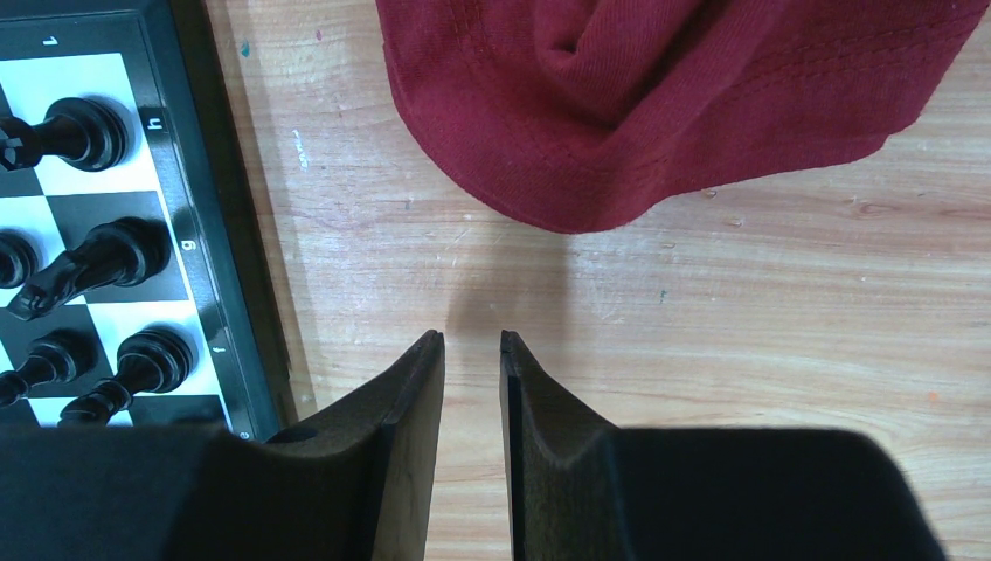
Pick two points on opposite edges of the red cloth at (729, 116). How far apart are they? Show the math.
Real size ≈ 12.2 cm
Edge pixels: (402, 116), (916, 116)
Size in pixels = 916 - 402 = 514 px
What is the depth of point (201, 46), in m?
0.13
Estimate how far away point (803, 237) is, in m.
0.14
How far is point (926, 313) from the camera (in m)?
0.15
